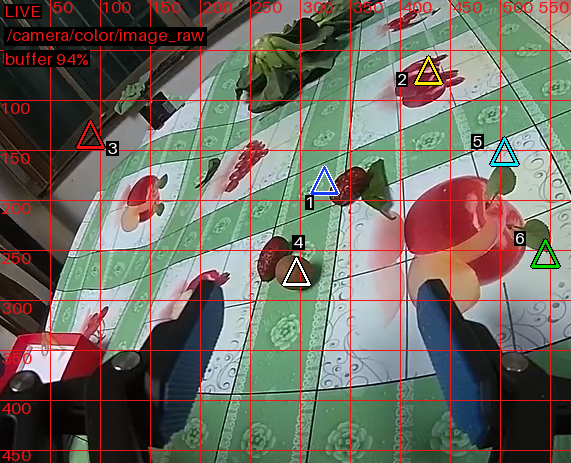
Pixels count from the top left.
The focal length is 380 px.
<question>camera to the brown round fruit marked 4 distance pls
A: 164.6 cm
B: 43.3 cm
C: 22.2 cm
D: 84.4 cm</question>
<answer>C</answer>
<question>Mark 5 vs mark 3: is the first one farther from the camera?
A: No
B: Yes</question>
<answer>A</answer>
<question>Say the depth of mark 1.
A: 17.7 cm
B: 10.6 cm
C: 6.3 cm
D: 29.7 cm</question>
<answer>D</answer>
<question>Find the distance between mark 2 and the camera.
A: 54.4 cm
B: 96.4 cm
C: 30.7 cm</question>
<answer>C</answer>
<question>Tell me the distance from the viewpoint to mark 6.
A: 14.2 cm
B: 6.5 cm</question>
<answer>A</answer>
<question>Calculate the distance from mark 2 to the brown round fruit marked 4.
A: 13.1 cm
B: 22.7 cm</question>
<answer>B</answer>
